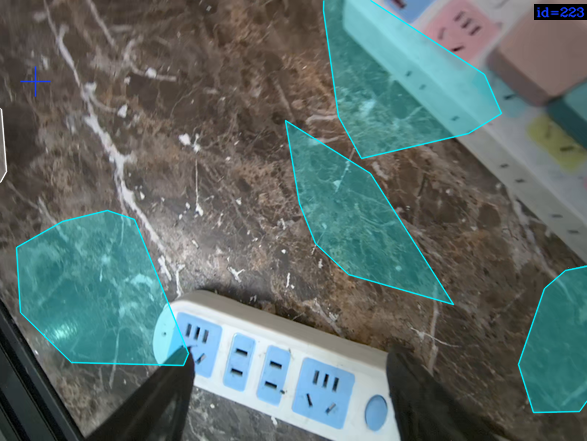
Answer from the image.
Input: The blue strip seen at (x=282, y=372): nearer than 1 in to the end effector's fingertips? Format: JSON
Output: {"answer": false}
